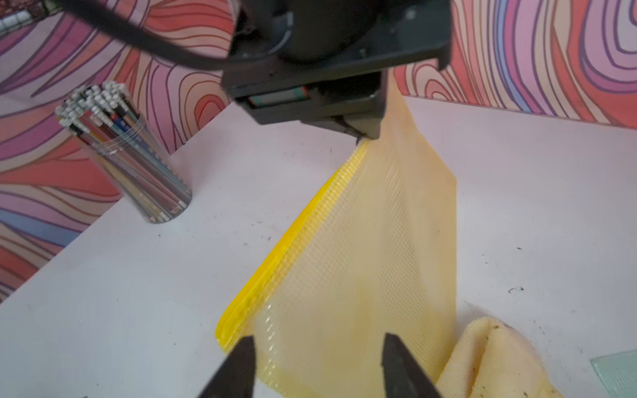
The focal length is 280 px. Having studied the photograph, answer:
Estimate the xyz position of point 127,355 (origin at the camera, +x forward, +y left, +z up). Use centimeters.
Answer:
(32.7, 21.9, -16.7)

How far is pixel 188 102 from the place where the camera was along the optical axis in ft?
2.095

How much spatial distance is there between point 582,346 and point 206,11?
2.657 feet

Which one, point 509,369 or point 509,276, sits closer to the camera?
point 509,369

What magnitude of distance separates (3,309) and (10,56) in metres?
0.327

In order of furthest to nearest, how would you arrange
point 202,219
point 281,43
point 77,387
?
point 202,219 → point 77,387 → point 281,43

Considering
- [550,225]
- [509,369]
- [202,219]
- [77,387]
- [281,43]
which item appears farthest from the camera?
[202,219]

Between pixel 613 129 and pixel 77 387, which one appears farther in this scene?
pixel 613 129

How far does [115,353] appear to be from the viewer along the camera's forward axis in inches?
12.99

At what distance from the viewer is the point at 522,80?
50.7cm

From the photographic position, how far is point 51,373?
326mm

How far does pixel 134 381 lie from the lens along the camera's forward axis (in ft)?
1.012

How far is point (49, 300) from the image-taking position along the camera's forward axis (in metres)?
0.387

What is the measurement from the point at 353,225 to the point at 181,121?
1.931ft

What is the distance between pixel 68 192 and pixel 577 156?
0.842 metres

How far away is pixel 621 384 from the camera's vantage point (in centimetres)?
25.2

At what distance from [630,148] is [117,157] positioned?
74.6cm

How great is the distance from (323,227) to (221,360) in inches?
9.25

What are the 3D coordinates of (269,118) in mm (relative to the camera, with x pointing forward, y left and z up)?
(143, 25, 39)

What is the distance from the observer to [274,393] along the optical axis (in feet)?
0.934

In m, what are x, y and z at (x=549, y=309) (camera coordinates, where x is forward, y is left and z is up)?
(0.298, -0.251, -0.111)

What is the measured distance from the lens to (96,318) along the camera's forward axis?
1.186 feet

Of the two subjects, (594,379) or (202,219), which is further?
(202,219)
